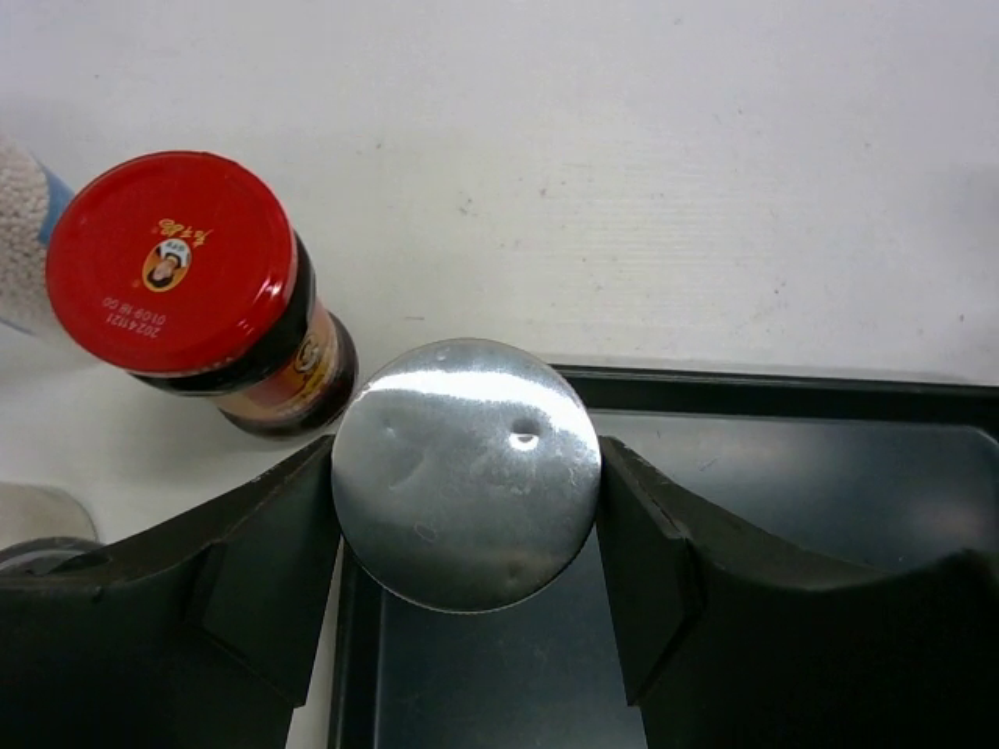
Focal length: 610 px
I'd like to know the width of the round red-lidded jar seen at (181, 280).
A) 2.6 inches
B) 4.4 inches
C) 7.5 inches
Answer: A
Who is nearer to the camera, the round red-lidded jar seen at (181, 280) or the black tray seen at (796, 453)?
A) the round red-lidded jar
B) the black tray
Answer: A
